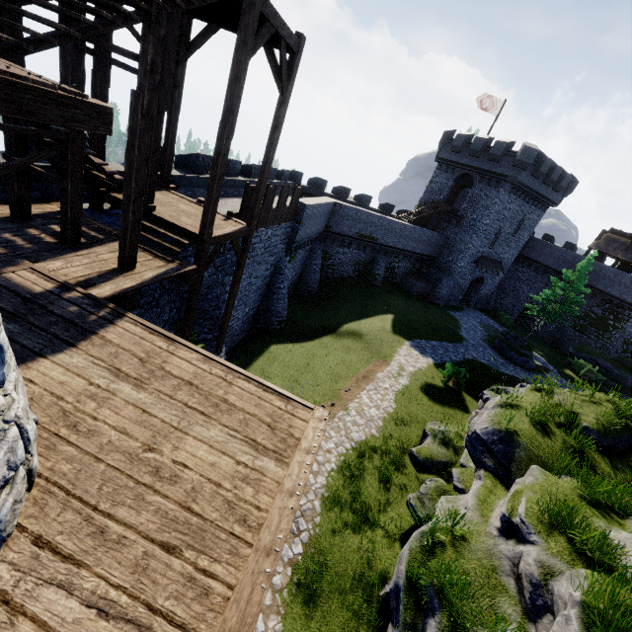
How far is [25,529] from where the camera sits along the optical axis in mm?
2918

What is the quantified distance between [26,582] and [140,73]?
743 centimetres

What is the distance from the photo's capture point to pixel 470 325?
32875 millimetres

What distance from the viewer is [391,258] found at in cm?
3481

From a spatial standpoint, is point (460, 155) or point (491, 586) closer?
point (491, 586)

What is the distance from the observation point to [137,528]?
3213 millimetres

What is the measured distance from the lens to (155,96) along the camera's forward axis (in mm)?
6125

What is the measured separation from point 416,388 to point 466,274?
23.6m

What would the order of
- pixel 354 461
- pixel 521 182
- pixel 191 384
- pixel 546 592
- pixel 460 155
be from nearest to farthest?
pixel 191 384, pixel 546 592, pixel 354 461, pixel 521 182, pixel 460 155

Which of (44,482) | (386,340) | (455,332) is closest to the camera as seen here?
(44,482)

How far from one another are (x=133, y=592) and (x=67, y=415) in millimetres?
2238

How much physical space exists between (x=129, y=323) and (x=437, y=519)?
7761mm

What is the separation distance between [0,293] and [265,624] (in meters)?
9.02

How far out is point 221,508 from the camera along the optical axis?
3.65m

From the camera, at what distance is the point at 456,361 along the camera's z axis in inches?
923

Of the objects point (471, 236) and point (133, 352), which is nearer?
point (133, 352)

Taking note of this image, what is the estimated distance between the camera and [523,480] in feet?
26.5

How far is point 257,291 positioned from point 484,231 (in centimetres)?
2685

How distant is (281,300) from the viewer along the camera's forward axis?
2203 centimetres

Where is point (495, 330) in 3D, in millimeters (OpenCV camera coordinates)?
(19692, 1573, 34719)

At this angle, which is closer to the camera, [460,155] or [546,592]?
[546,592]

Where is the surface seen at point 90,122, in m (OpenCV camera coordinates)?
(-2.77, -2.37, 3.88)

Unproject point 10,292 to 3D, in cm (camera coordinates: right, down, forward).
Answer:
(-526, -40, 544)
